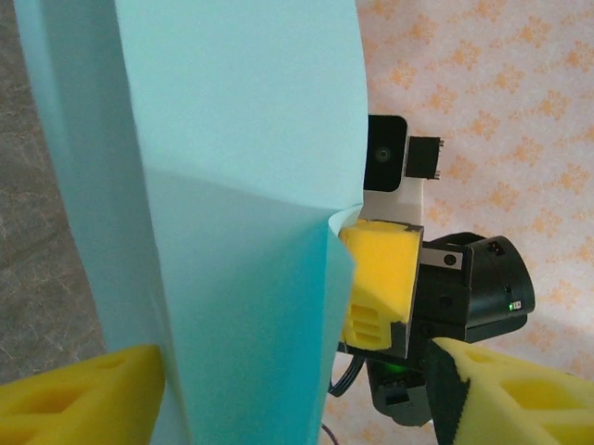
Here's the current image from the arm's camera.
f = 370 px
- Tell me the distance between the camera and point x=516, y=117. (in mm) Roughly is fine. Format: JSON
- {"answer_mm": 637}
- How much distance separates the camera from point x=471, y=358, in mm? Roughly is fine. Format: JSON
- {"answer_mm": 77}
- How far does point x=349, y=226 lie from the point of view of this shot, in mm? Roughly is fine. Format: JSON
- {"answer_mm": 127}
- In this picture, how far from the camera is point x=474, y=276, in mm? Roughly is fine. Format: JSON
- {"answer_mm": 239}
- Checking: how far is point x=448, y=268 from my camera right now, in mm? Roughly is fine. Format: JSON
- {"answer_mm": 188}
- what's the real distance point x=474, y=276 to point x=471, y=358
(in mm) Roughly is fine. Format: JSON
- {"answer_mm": 182}
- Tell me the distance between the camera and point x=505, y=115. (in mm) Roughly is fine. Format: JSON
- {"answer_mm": 645}
